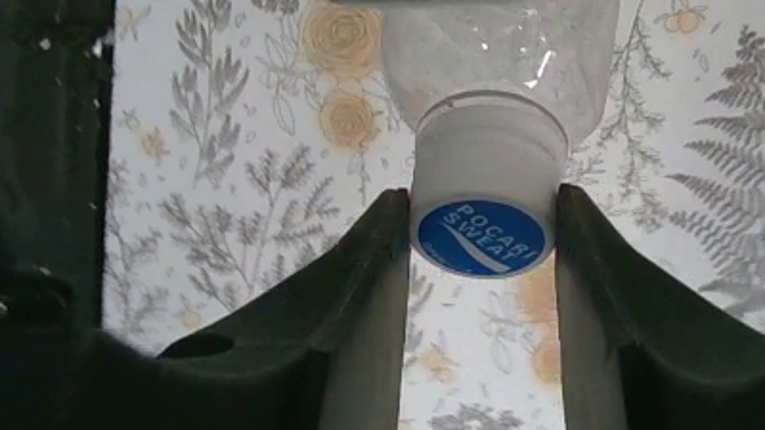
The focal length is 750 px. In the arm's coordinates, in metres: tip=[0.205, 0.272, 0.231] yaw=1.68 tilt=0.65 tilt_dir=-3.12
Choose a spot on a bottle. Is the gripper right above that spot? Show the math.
Bottle: at (498, 81)
Spot straight below the gripper: (485, 204)
Gap right in the image ≈ 0.003 m
Gap up in the image ≈ 0.025 m
Image right, in the arm's axes = (cos(yaw), sin(yaw)) = (cos(1.68), sin(1.68)) = (-0.109, 0.994)
Image up, in the arm's axes = (-sin(yaw), cos(yaw)) = (-0.994, -0.109)
Move = gap right × image right + gap up × image up = 0.003 × (-0.109, 0.994) + 0.025 × (-0.994, -0.109) = (-0.025, 0.000) m
Target = tip + move = (0.205, 0.272) + (-0.025, 0.000) = (0.180, 0.272) m
Distance to move = √((-0.025)² + 0.000²) = 0.025 m
Lined up (within 0.02 m)? 0.025 ≥ 0.02, so no
